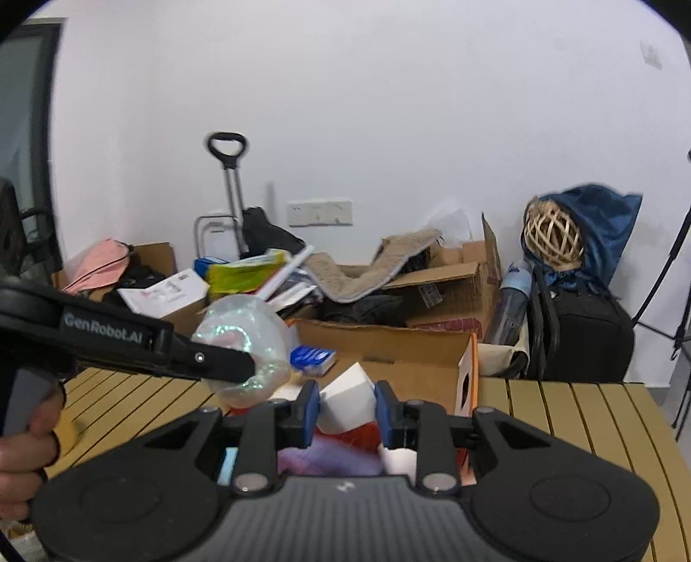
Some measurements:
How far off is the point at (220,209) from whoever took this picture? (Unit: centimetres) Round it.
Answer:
123
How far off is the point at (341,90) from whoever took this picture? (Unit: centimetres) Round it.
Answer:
88
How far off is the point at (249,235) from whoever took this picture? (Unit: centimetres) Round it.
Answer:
95
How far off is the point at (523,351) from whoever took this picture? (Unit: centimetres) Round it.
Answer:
50
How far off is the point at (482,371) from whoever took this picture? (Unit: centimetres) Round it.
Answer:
52
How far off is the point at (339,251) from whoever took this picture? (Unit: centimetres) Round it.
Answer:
112
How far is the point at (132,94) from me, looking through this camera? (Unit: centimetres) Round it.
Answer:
115
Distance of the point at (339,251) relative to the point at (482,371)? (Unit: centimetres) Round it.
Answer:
73
